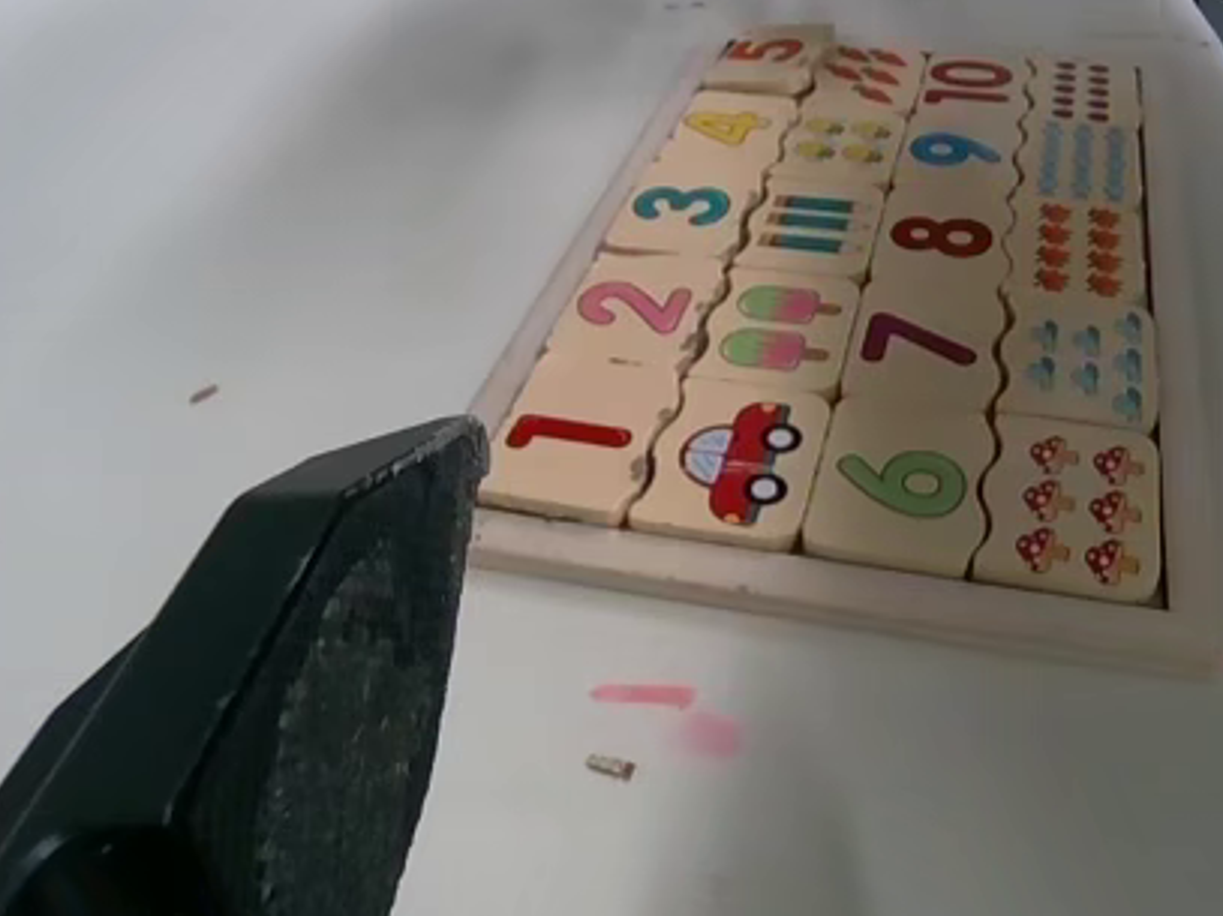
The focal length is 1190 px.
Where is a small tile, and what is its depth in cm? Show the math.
Position in the image: (584, 421)
Edge pixels: (505, 423), (647, 448)
Span in pixels = √((647 − 505)² + (448 − 423)²) = 144 px
True span ≈ 2.6 cm
Distance = focal length × true span ÷ span in pixels = 1190 × 2.6 ÷ 144 = 21.5 cm
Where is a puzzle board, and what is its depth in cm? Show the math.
Position in the image: (851, 367)
Edge pixels: (542, 297), (1193, 371)
Span in pixels = √((1193 − 542)² + (371 − 297)²) = 655 px
True span ≈ 12.8 cm
Distance = focal length × true span ÷ span in pixels = 1190 × 12.8 ÷ 655 = 23.3 cm
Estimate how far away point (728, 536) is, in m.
0.187
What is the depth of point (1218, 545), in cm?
18.9
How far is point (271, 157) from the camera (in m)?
0.296
